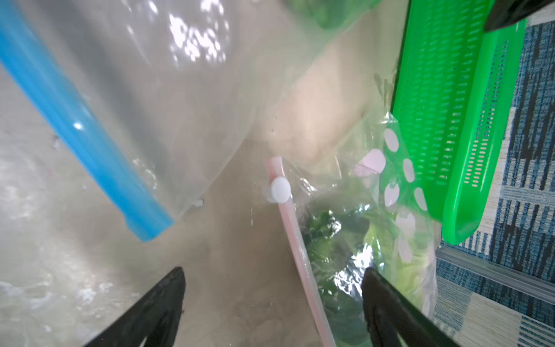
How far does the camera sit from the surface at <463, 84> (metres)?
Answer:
0.204 m
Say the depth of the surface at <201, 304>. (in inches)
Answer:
6.0 in
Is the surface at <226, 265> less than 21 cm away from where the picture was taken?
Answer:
yes
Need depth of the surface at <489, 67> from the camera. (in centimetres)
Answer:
18.7 cm
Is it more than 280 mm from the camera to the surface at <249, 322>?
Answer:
no
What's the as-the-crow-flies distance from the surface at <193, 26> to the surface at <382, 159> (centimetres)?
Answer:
19.5 cm
